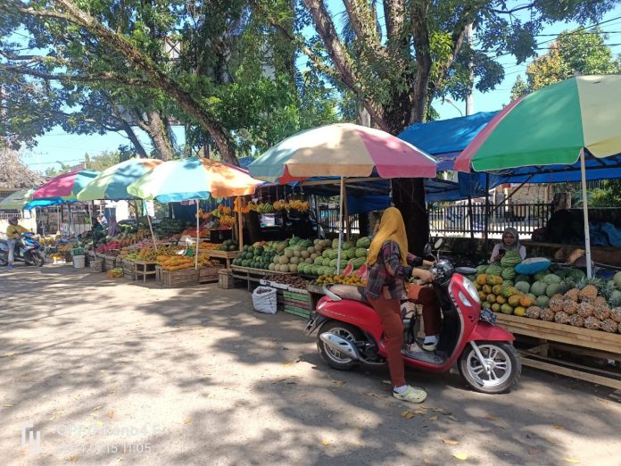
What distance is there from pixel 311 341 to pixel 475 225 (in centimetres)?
1118

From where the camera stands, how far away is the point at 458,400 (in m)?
4.05

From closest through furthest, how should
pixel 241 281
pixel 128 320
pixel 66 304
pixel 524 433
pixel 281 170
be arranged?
pixel 524 433
pixel 281 170
pixel 128 320
pixel 66 304
pixel 241 281

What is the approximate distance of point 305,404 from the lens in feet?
13.1

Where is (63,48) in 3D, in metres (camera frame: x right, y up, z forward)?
(-8.45, 6.31, 15.29)

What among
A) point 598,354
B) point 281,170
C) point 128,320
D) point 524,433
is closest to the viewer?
point 524,433

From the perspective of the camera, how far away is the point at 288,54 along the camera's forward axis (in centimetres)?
1014

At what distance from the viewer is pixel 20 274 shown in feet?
41.5

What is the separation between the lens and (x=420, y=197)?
840 centimetres

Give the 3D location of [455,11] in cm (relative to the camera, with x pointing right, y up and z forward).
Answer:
(266, 407, 819)

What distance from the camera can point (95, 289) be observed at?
9930mm

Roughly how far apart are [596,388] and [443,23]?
674cm

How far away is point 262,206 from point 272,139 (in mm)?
5582

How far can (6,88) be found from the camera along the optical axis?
20.8 metres

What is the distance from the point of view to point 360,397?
4.15m

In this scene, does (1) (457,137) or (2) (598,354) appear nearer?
(2) (598,354)

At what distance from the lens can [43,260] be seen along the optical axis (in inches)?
586

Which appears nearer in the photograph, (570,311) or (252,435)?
(252,435)

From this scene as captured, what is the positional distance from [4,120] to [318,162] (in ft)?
71.5

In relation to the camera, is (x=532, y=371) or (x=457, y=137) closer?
(x=532, y=371)

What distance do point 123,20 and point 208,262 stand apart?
8.53 m

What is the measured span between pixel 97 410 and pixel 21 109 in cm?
2210

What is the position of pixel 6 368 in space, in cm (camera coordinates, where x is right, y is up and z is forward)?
(-338, -151, 497)
